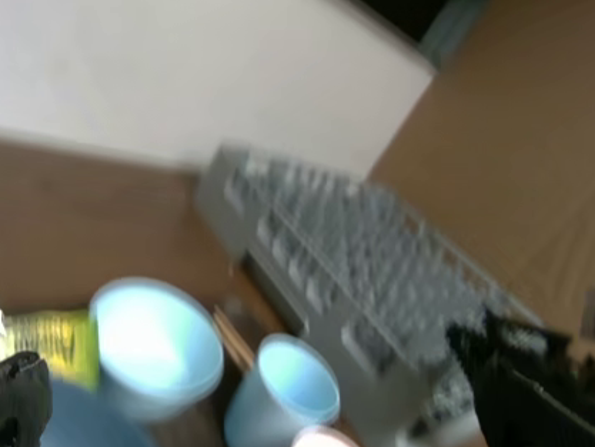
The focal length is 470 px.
Projected onto the approach axis, the distance from the fingertips to the yellow-green packet comes to twenty centimetres.
With respect to the fingers, the light-blue bowl at x=161, y=347 is located on the left.
